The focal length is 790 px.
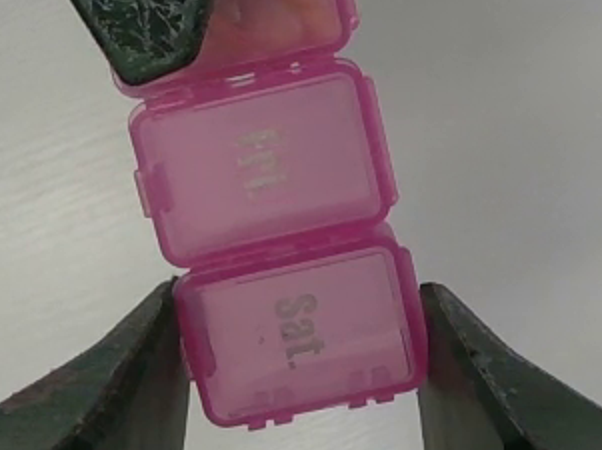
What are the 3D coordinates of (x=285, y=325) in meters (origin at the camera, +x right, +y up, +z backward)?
(-0.002, -0.016, -0.128)

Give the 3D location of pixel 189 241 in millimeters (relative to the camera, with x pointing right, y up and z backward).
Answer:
(-18, -2, -126)

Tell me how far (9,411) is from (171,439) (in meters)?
0.037

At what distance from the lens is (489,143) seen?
313 mm

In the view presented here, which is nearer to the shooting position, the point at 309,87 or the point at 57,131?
the point at 309,87

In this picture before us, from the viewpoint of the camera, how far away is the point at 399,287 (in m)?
0.126

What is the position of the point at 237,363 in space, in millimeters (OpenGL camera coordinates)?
(-10, -22, -130)

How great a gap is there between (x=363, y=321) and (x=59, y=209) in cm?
21.5

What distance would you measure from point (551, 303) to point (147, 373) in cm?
24.6

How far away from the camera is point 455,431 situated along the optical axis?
10.6cm

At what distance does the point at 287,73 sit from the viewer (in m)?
0.122

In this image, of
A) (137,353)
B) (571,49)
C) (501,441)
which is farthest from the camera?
(571,49)

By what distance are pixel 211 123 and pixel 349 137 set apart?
2.2cm

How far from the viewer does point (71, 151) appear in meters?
0.312

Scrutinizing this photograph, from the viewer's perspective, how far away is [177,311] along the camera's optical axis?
5.08 inches

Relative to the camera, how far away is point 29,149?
31.2 cm

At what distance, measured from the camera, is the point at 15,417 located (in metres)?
0.087

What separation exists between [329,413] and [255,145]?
21.6cm

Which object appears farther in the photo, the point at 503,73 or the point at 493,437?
the point at 503,73

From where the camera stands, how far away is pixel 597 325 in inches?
12.50

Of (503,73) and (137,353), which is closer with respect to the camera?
(137,353)

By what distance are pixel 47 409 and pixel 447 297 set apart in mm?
70

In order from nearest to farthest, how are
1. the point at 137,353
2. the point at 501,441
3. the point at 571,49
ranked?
1. the point at 501,441
2. the point at 137,353
3. the point at 571,49
